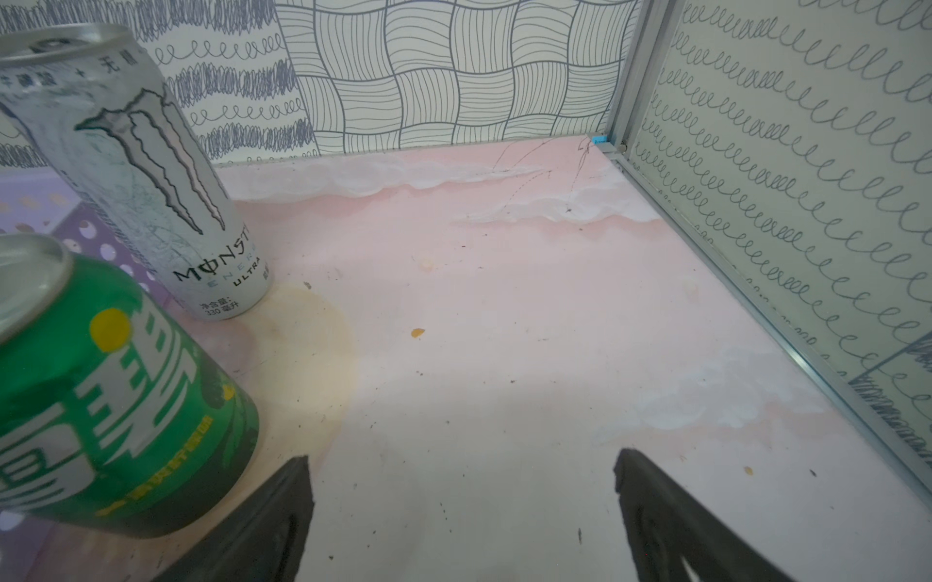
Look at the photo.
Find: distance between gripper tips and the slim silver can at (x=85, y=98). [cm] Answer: Close to 19.5cm.
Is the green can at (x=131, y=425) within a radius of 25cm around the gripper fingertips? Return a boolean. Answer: True
